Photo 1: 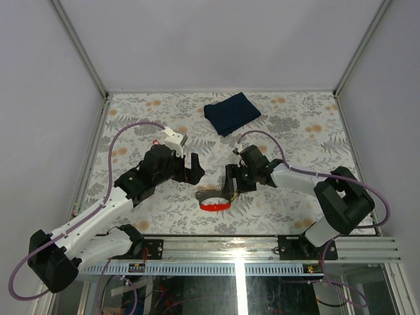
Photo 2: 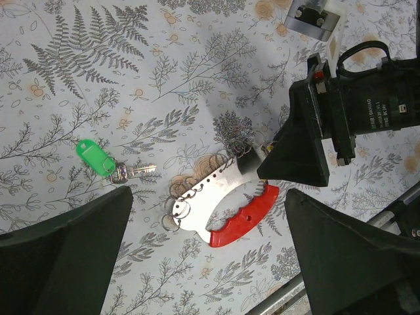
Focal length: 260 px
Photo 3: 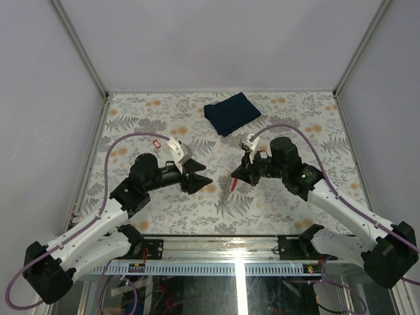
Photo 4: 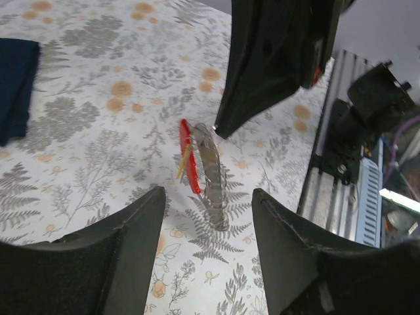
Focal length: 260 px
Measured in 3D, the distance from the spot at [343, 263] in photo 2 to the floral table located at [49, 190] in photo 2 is 28.3 cm.
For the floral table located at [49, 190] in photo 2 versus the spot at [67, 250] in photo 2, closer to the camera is the spot at [67, 250] in photo 2.
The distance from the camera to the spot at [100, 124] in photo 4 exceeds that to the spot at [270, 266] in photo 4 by 31.7 cm.
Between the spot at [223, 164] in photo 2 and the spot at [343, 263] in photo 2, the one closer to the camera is the spot at [343, 263] in photo 2.
